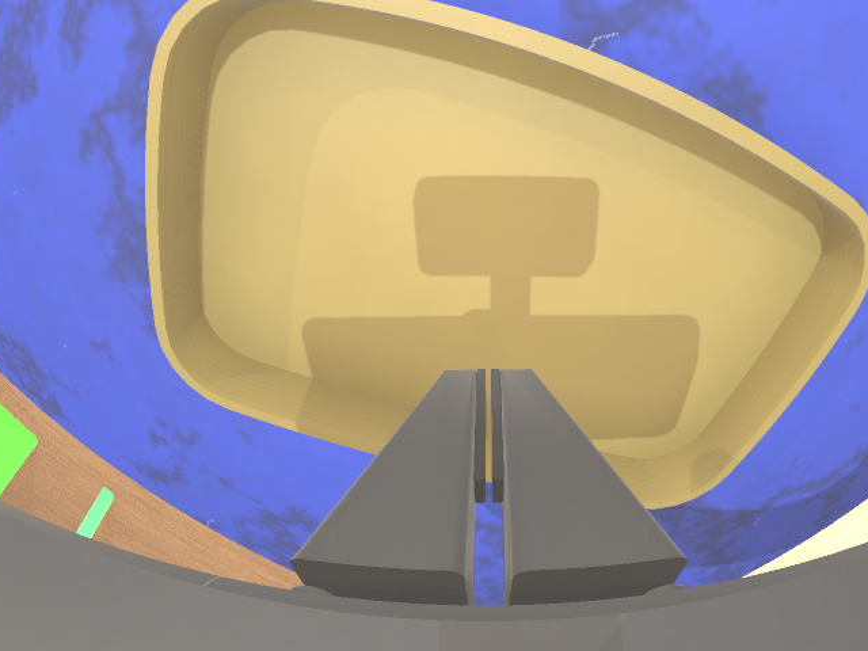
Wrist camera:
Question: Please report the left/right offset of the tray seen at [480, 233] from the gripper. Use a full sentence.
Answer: The side-to-side move that centers the gripper on the tray seen at [480, 233] is 0.2 centimeters left.

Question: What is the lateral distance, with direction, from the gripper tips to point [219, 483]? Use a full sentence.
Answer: The horizontal offset in the image from the tool tip to point [219, 483] is 17.8 centimeters left.

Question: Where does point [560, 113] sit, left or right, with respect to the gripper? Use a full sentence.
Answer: The lateral correction needed for point [560, 113] is to the right.

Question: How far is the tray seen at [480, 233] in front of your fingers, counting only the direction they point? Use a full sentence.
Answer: In the pointing direction, the distance still to close between the jaws and the tray seen at [480, 233] is 8.0 centimeters.

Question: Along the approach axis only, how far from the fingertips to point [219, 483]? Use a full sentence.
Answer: Only counting the approach direction, point [219, 483] is forward of the fingertip plane by 9.1 centimeters.

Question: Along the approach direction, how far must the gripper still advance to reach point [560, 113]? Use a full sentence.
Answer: The forward distance from the fingertips along the gripper's axis to point [560, 113] is 7.8 centimeters.

